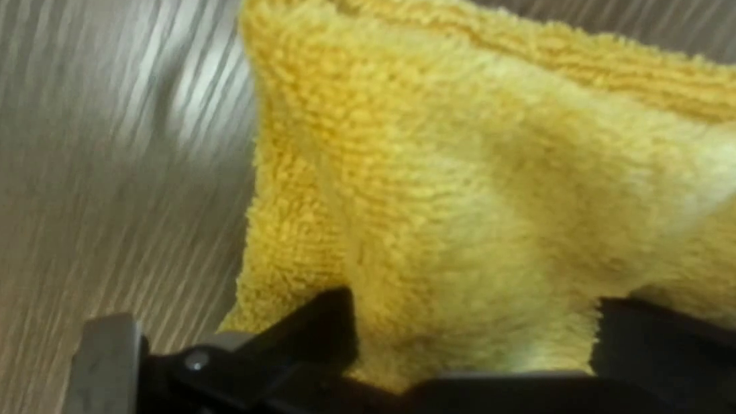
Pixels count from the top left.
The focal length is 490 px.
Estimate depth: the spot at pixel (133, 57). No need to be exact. ~12 cm
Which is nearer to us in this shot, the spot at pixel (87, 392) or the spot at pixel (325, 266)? The spot at pixel (87, 392)
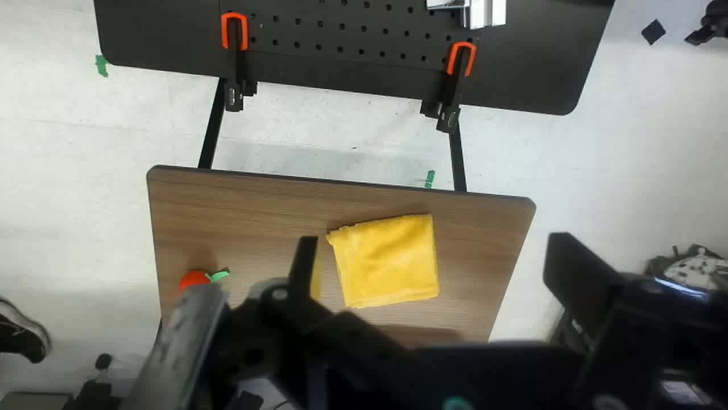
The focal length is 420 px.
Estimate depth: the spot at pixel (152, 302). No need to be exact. ~161 cm
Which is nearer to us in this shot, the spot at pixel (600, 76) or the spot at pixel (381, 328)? The spot at pixel (381, 328)
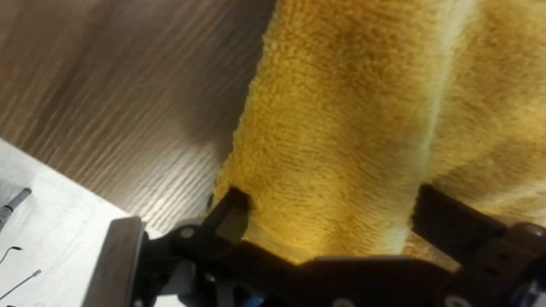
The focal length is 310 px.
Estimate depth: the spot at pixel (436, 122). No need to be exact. ~12 cm
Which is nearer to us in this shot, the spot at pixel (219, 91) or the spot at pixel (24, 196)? The spot at pixel (219, 91)
